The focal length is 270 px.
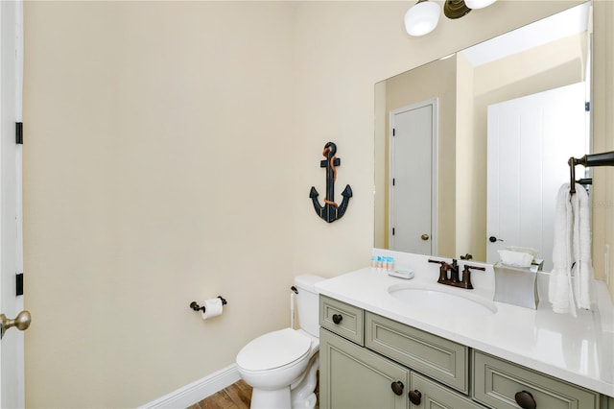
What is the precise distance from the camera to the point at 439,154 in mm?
1458

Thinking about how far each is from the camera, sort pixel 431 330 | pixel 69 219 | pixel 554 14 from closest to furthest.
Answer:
pixel 431 330 < pixel 554 14 < pixel 69 219

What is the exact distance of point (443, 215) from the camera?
4.75 feet

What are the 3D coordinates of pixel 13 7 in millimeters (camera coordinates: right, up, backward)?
(-1104, 743, -1031)

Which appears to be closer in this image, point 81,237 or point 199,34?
point 81,237

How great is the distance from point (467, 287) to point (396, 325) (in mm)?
477

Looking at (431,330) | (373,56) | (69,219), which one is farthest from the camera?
(373,56)

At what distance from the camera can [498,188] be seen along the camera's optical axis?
1255 mm

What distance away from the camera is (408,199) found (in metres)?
1.60

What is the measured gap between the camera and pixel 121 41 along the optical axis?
1467 mm

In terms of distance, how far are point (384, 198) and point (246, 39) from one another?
1.50 meters

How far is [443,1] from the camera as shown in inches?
56.1

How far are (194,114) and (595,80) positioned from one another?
76.2 inches

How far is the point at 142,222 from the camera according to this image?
155 centimetres

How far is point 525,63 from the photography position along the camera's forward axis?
3.88 feet

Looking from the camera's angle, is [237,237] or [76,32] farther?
[237,237]

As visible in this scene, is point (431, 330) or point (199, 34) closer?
point (431, 330)

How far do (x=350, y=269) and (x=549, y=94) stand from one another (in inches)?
54.0

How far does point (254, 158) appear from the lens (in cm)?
204

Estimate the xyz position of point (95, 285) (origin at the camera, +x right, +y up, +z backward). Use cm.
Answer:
(-108, -41, -140)

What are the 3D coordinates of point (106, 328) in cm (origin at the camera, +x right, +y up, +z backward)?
(-105, -65, -143)

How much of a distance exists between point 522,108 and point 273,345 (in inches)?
68.3

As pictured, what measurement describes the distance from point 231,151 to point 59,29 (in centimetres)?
100
